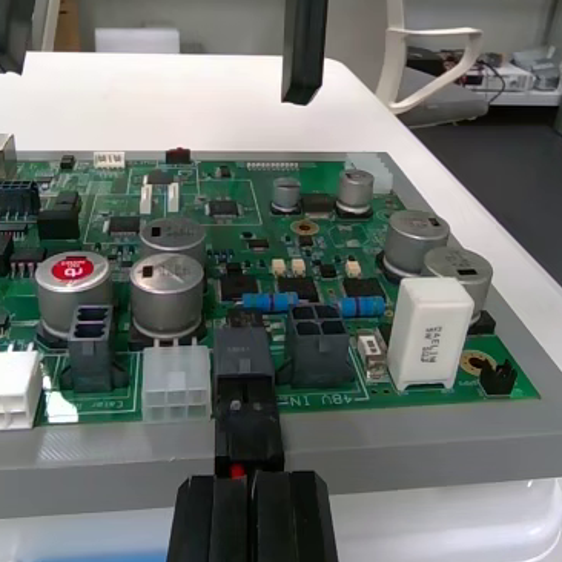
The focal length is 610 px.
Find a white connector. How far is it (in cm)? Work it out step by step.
Pixel: (175, 392)
Endpoints: (176, 346), (176, 418)
Size in pixels = 418 - 346 = 72 px
Physical size ≈ 1.6 cm
Depth = focal length × physical size / size in pixels = 610 × 1.6 / 72 = 13.6 cm
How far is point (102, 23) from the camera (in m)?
2.873
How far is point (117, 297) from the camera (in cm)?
16.6
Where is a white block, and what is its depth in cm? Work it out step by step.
Pixel: (430, 335)
Endpoints: (418, 387), (441, 277)
Size in pixels = √((441 - 418)² + (387 - 277)²) = 112 px
Physical size ≈ 2.6 cm
Depth = focal length × physical size / size in pixels = 610 × 2.6 / 112 = 14.2 cm
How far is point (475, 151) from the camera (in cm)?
300.8
